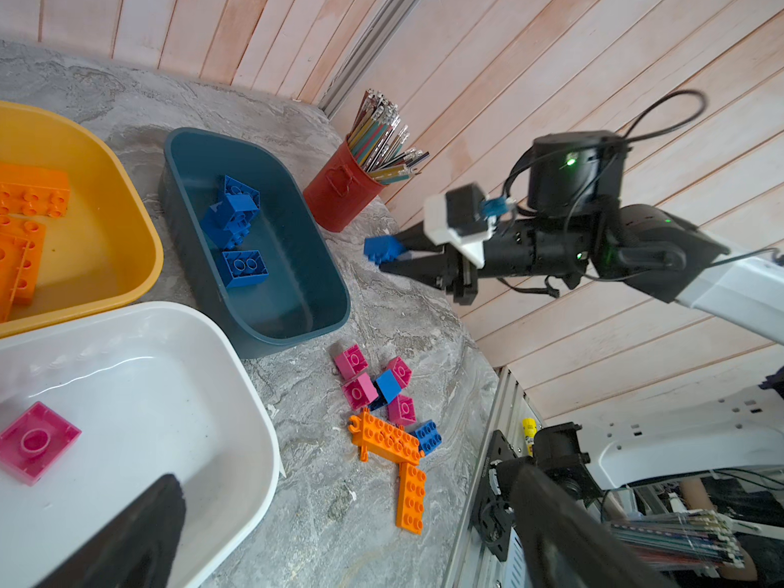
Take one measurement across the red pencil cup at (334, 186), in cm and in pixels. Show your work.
True span ~ 8.7 cm
Edge pixels: (319, 171), (360, 212)
Apparent span = sqrt((360 - 319)**2 + (212 - 171)**2) = 58 px
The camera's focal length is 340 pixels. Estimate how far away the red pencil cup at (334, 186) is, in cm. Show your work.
Depth = focal length * true span / apparent span = 340 * 8.7 / 58 = 51.0 cm
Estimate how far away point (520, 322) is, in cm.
76.7
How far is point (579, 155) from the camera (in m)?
0.290
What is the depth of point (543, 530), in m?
0.078
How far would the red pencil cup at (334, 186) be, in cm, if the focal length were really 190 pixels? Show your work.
Depth = focal length * true span / apparent span = 190 * 8.7 / 58 = 28.5 cm
